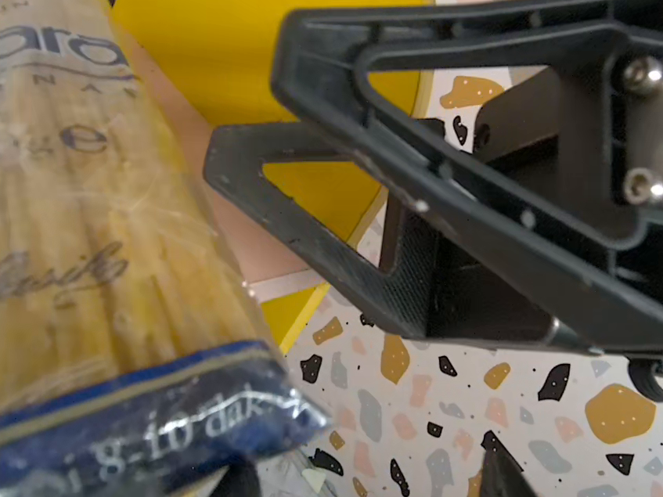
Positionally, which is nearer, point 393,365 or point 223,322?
point 223,322

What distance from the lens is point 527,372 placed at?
574mm

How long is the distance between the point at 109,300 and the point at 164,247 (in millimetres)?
14

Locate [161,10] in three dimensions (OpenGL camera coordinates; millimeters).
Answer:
(-85, 113, -266)

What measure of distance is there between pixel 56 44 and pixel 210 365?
4.17 inches

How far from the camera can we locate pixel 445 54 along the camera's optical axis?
0.093m

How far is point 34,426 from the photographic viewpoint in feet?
0.257

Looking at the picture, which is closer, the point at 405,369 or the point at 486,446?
the point at 486,446

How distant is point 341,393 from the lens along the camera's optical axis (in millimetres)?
716

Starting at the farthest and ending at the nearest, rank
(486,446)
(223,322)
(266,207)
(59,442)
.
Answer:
(486,446) → (266,207) → (223,322) → (59,442)

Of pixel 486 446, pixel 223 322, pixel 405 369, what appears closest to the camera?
pixel 223 322

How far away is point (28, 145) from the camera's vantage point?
111 mm

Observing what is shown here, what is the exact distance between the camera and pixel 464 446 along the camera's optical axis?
0.628 metres

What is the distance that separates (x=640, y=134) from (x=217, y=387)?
89 millimetres

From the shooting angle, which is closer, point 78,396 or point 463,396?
point 78,396

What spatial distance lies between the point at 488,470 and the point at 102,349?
0.065 metres

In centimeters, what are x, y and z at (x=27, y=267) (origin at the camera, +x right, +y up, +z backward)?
(-5.0, -0.2, -9.3)

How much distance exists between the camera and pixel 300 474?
67.4 centimetres

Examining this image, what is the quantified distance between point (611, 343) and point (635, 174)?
0.098 feet

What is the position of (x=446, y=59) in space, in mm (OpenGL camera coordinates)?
(22, 33, -95)

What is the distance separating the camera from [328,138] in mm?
89

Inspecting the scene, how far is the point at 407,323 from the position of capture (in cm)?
15.7

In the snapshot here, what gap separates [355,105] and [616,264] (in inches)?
2.20
